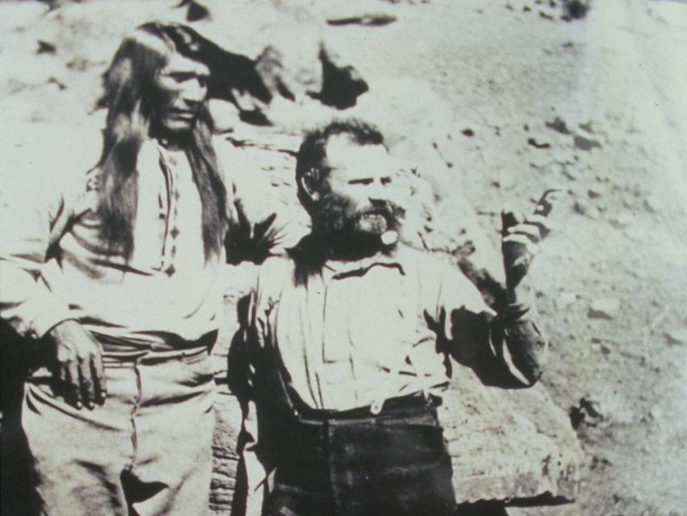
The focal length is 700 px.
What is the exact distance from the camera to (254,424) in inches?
83.8

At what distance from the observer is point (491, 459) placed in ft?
7.34

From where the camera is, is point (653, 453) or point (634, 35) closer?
point (653, 453)

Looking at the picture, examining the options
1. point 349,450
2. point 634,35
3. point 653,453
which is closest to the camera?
point 349,450

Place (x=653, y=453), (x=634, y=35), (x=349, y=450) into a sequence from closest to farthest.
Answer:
(x=349, y=450) < (x=653, y=453) < (x=634, y=35)

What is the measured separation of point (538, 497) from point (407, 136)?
1.32 metres

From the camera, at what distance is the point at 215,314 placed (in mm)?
2105

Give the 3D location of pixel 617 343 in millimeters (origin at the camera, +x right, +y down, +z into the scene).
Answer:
(980, 304, 2520)

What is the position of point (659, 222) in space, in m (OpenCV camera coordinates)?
(1.21, -0.13, 2.70)

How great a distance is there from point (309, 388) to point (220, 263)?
48 centimetres

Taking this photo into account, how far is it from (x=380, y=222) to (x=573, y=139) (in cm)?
110

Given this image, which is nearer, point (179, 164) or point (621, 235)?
point (179, 164)

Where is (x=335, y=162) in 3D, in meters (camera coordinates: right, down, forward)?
(-0.02, -0.29, 2.16)

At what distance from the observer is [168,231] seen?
211 centimetres

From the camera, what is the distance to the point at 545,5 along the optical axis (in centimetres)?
294

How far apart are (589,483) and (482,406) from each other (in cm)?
45

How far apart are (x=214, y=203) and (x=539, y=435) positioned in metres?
1.32

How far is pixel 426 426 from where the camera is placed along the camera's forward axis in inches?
79.1

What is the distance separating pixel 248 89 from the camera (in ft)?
8.42

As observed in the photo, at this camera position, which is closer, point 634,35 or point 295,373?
point 295,373

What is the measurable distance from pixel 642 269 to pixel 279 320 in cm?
141

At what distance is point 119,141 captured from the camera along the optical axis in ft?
6.92

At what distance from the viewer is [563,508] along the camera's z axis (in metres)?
2.36
